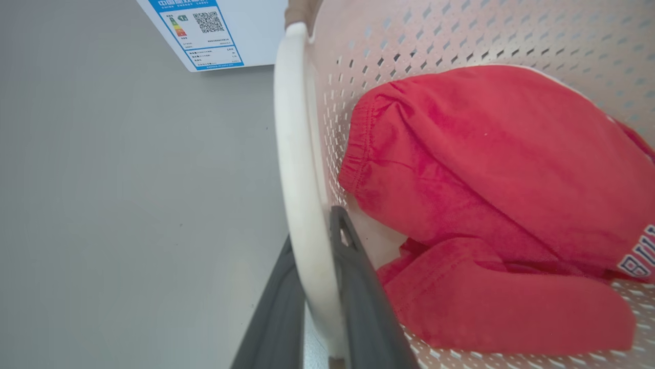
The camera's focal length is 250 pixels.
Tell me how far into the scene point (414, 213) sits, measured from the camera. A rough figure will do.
15 centimeters
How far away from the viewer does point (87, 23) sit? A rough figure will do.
25 centimeters
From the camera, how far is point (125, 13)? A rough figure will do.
25 centimeters
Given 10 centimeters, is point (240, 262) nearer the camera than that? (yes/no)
no
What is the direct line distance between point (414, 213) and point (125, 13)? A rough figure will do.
36 centimeters
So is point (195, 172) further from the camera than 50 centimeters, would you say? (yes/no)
no
